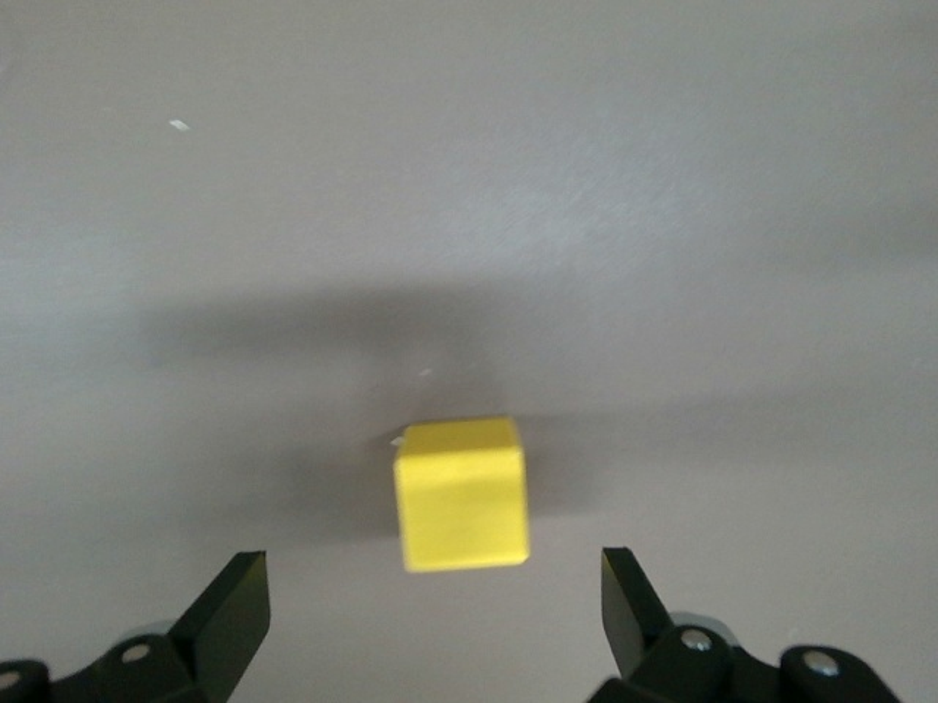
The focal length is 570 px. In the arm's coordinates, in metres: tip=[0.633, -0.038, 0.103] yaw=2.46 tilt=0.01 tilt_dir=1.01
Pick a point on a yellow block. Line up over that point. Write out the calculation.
Yellow block: pixel (458, 469)
Spot straight below the gripper: (444, 474)
Error right in the picture: about 0.006 m
Error up in the picture: about 0.002 m
Picture right, in the arm's axes = (cos(yaw), sin(yaw)) = (cos(2.46), sin(2.46)) = (-0.777, 0.630)
Picture up, in the arm's axes = (-sin(yaw), cos(yaw)) = (-0.630, -0.777)
Move = error right * picture right + error up * picture up = 0.006 * (-0.777, 0.630) + 0.002 * (-0.630, -0.777) = (-0.006, 0.002) m
Target = tip + move = (0.633, -0.038) + (-0.006, 0.002) = (0.627, -0.036) m
Distance to move = sqrt((-0.006)^2 + 0.002^2) = 0.006 m
Already lined up (within 0.02 m)? 0.006 < 0.02, so yes
